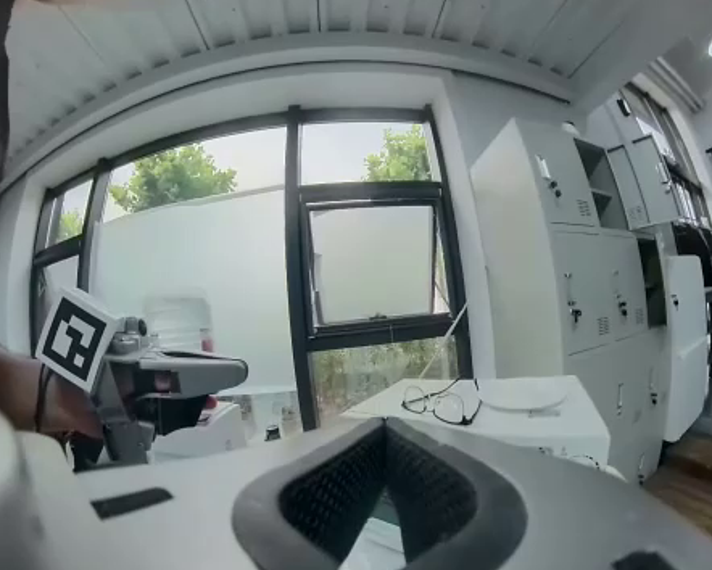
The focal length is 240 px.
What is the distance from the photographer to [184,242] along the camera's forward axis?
1371 millimetres

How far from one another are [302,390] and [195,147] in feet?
5.847

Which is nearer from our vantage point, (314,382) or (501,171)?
(501,171)

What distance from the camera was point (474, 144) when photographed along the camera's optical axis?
1.153m

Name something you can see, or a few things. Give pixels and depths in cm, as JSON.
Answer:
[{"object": "oven", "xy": [516, 409], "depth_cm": 28.2}]

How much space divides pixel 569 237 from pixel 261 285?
4.717ft

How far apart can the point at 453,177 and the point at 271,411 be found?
1703 millimetres

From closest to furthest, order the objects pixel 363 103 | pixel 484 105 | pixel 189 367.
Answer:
1. pixel 189 367
2. pixel 484 105
3. pixel 363 103

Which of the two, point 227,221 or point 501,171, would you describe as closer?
point 501,171

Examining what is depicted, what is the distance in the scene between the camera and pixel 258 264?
1.353 metres

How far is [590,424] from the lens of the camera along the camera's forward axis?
0.191m

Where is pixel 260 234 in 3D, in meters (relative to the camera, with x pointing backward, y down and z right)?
(-1.380, -0.296, -0.558)

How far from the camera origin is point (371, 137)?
1.545 m

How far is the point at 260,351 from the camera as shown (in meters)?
1.288

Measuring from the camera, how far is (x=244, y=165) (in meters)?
1.472

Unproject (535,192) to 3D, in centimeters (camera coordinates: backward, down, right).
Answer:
(-67.6, -32.9, 60.2)

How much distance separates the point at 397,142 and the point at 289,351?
59.69 inches

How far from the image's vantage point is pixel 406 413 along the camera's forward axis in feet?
1.219
